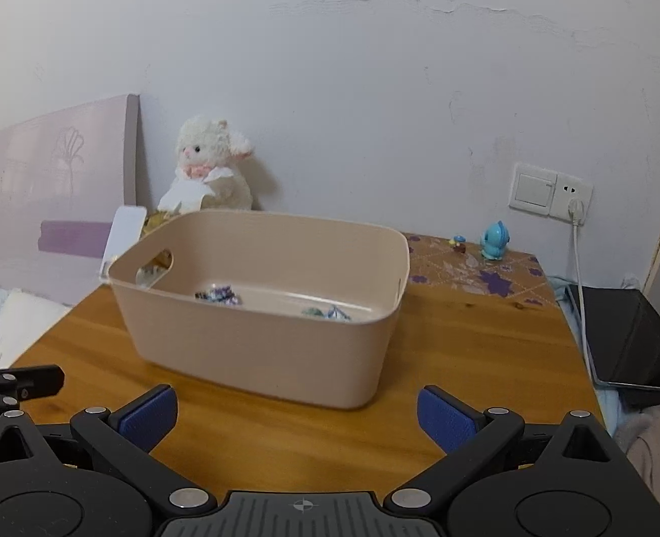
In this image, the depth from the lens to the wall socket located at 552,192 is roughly 62.6 centimeters.
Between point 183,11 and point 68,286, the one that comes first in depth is point 183,11.
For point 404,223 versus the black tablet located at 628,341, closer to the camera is the black tablet located at 628,341.
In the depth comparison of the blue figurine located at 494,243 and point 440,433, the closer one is point 440,433.
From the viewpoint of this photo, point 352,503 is 5.4 centimeters away.
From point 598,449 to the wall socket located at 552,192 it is 69.6 centimeters.
